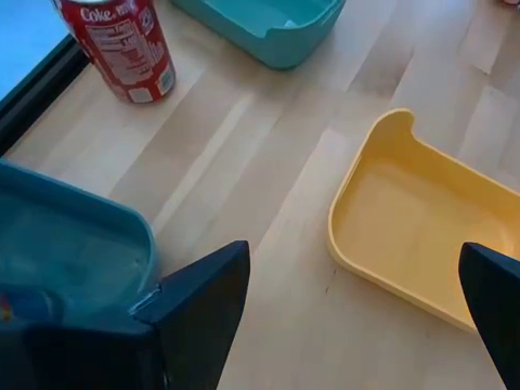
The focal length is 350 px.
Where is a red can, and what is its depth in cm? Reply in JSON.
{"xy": [113, 46], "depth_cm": 26.6}
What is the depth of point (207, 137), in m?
0.350
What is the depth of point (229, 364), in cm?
29.5
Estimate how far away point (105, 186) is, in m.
0.321
